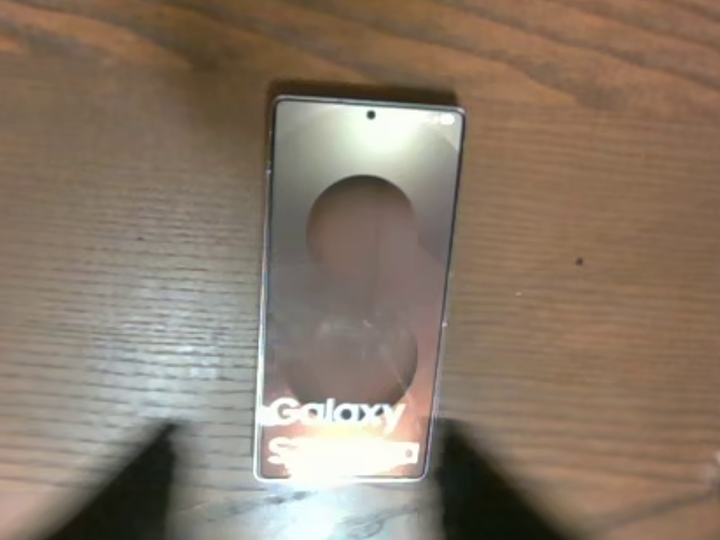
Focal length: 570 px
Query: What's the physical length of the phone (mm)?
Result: A ruler laid along the phone would read about 162 mm.
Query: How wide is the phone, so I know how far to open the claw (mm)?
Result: Edge to edge, the phone spans 77 mm.
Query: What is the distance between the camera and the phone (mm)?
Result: Judging by eye, the phone is 224 mm from the camera.
